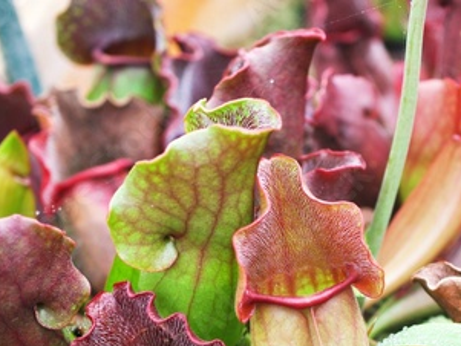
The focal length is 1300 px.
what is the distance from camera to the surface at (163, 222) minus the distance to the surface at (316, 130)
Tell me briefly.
My estimate is -108 mm.

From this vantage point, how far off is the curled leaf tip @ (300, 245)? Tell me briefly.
Estimated at 398 mm.

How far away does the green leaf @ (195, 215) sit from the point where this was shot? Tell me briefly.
Roughly 407 mm from the viewpoint.

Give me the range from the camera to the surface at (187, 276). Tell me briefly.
Maybe 420 mm.

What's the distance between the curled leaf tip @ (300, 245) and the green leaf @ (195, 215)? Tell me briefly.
Approximately 36 mm.

